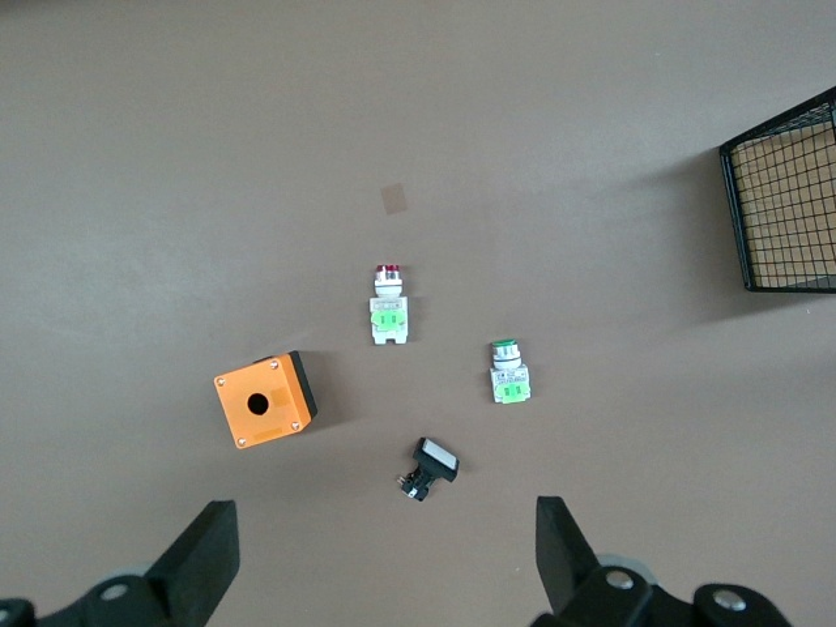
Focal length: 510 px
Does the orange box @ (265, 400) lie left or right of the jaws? From what I can see, left.
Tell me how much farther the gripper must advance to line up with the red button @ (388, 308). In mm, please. Estimated 365 mm.
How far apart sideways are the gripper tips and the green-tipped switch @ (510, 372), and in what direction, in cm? 10.0 cm right, approximately.
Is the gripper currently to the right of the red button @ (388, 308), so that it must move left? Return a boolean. True
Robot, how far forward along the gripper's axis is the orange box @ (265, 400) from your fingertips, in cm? Looks like 33.7 cm.
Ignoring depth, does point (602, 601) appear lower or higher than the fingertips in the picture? In the picture, point (602, 601) appears lower than the fingertips.
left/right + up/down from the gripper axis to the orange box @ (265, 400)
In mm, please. You'd move 146 mm left and 49 mm down.
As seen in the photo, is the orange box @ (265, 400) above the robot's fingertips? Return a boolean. True.
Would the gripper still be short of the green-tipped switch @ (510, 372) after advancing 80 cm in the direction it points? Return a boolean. False
